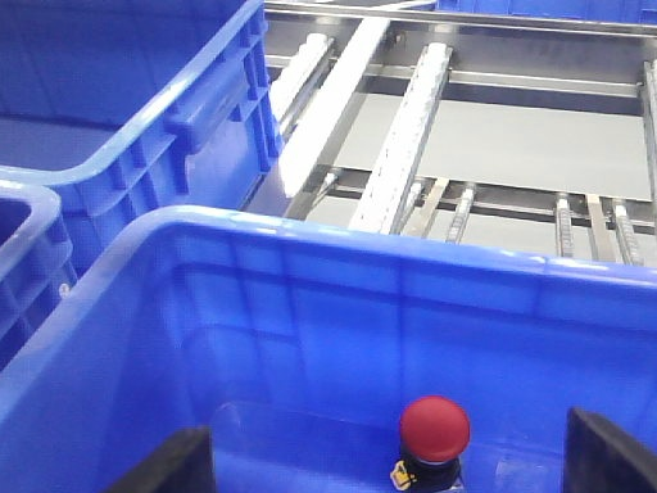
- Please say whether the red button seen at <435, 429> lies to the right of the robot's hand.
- Yes.
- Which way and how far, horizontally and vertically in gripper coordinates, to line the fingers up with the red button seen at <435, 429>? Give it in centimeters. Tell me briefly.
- The gripper should go 2.9 cm right and 11.2 cm down.
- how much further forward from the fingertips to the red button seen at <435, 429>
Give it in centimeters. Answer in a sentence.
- Along the tool axis, the red button seen at <435, 429> sits beyond the tool tip by 18.6 cm.
